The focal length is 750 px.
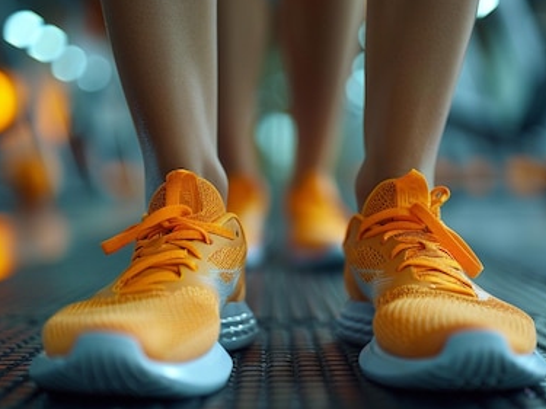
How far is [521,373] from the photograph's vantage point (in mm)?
595

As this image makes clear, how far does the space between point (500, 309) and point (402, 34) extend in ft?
0.95

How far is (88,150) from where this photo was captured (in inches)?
216

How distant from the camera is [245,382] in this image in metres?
0.67

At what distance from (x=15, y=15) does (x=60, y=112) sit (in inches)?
68.2

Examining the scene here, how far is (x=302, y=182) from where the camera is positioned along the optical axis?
4.84ft

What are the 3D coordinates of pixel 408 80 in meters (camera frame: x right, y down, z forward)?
(0.14, -0.12, 0.75)

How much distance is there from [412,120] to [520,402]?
0.97 ft

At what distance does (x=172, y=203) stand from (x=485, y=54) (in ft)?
31.6

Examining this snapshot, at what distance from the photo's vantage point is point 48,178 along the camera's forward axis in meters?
4.05

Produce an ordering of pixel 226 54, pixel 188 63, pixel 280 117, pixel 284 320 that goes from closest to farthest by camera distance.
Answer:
pixel 188 63
pixel 284 320
pixel 226 54
pixel 280 117

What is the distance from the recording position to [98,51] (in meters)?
8.14

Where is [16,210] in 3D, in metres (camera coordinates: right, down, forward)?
(-1.25, 0.03, 3.66)

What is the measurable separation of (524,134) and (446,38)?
337cm

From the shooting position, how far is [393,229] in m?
0.75

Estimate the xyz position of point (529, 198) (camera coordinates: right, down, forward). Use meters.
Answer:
(1.69, -0.04, 4.90)

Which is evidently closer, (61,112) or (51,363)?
(51,363)

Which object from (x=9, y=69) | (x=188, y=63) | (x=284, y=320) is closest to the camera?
(x=188, y=63)

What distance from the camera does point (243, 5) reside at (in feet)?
4.55

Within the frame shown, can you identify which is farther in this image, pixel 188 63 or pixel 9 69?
pixel 9 69

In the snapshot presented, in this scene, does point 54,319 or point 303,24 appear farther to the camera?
point 303,24

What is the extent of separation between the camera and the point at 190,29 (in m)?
0.72

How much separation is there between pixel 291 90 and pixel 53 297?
624mm
